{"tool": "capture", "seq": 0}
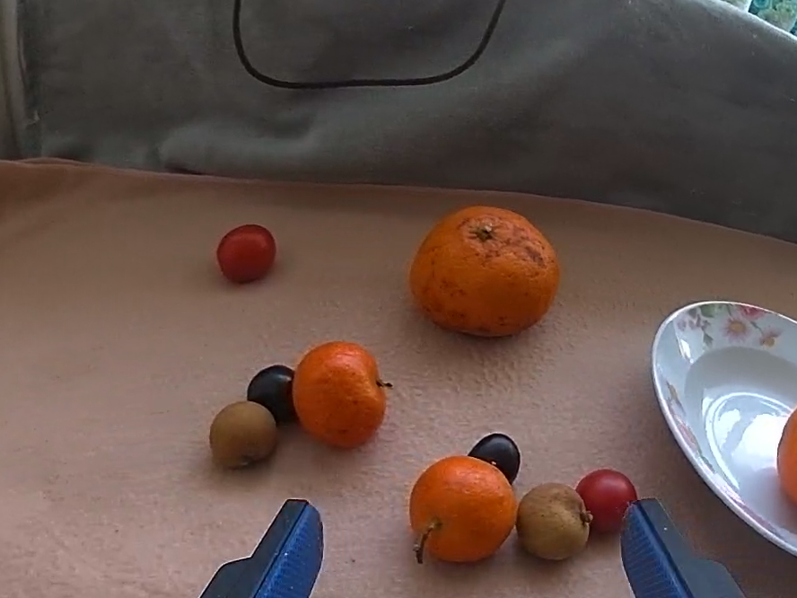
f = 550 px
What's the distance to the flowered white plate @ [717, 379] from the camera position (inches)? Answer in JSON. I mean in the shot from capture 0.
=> {"result_in": 11.0}
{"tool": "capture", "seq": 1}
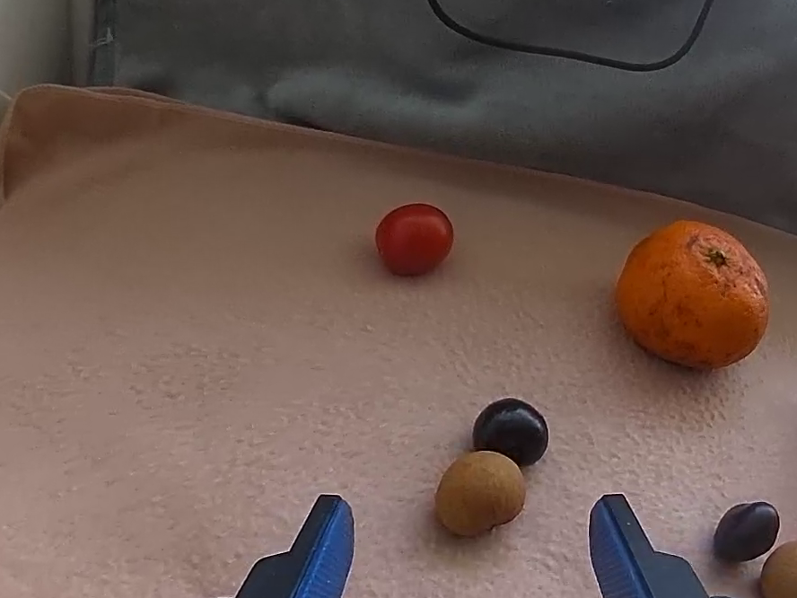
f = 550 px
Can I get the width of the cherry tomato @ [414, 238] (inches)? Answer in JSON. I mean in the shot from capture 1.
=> {"result_in": 1.3}
